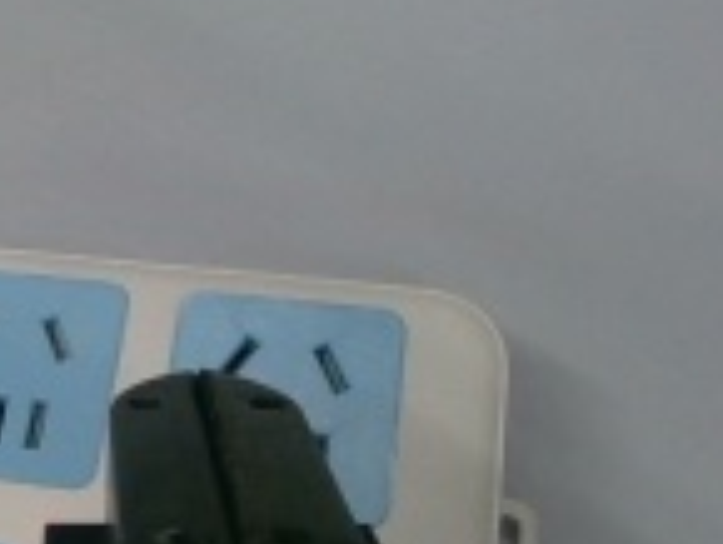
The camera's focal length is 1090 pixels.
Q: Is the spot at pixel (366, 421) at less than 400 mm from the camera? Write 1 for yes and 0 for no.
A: 1
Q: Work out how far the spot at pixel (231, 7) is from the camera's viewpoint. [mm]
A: That's 226 mm.
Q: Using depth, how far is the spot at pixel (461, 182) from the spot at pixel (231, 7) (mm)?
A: Estimated: 60 mm.
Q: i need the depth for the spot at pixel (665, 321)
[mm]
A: It's about 199 mm away.
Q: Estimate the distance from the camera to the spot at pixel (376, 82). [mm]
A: Around 219 mm.
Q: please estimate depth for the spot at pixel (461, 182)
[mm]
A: Estimated at 210 mm.
